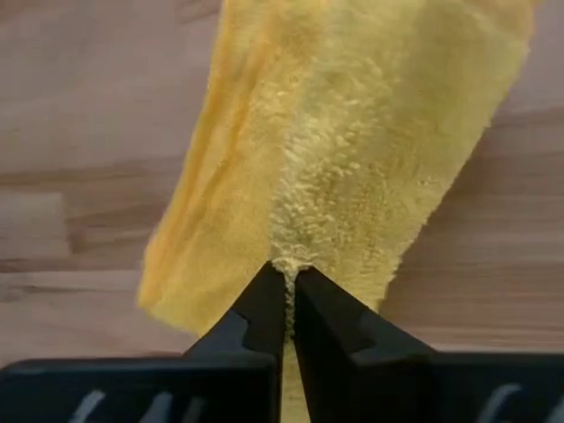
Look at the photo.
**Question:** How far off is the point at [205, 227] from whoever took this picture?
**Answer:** Depth: 16.3 cm.

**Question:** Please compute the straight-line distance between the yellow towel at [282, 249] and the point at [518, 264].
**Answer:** My estimate is 8.9 cm.

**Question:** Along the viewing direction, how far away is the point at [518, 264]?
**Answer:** 13.8 cm or so.

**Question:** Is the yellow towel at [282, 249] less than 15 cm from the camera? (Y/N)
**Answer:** Y

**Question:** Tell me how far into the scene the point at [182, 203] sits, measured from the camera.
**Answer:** 16.8 cm or so.

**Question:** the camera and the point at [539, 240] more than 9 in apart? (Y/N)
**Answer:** N

